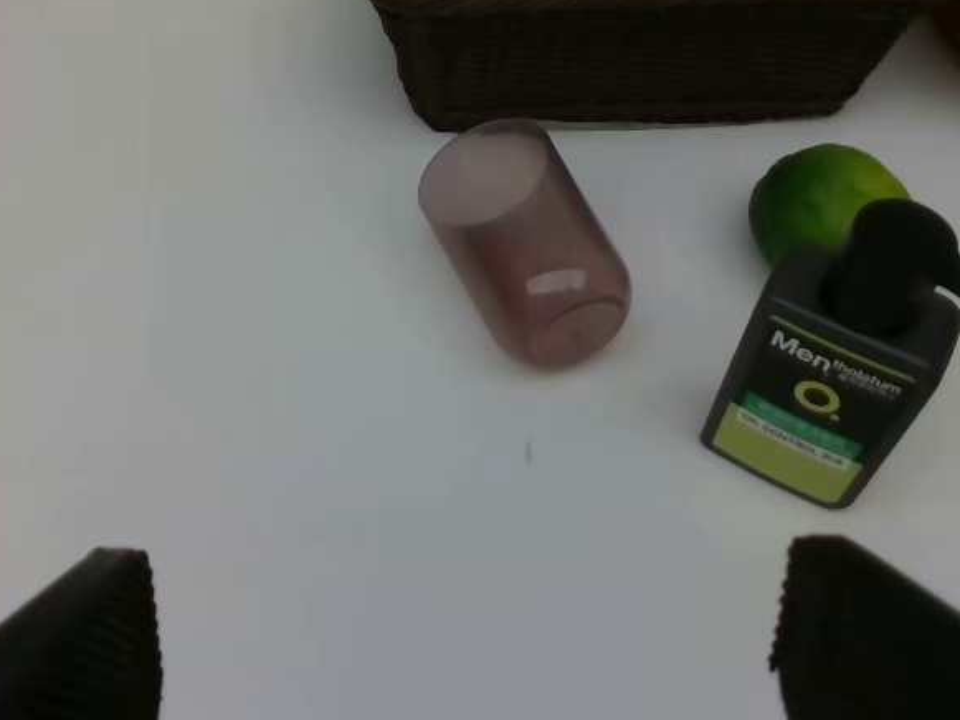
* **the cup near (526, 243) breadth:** 2.5 inches
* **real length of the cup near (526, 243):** 4.4 inches
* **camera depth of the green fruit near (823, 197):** 17.3 inches
